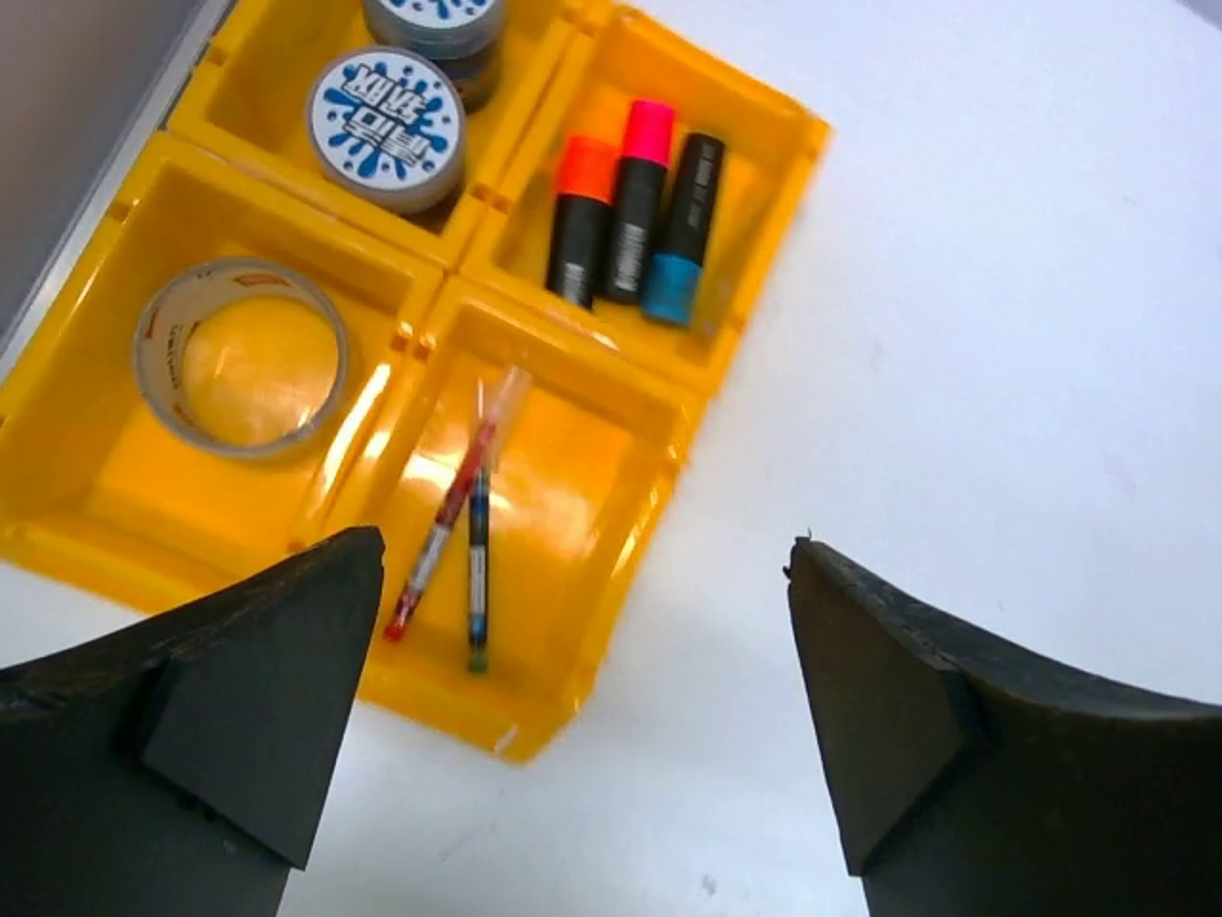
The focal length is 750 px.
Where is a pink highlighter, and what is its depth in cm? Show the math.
Pixel: (652, 119)
Endpoints: (616, 301), (656, 101)
Apparent span = √((656 − 616)² + (301 − 101)²) = 204 px
Actual span ≈ 10.6 cm
Distance = focal length × actual span ÷ apparent span = 750 × 10.6 ÷ 204 = 39.0 cm
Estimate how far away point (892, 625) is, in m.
0.10
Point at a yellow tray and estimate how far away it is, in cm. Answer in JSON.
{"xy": [617, 65], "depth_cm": 37.9}
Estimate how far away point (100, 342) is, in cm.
28.9
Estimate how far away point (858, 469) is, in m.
0.41
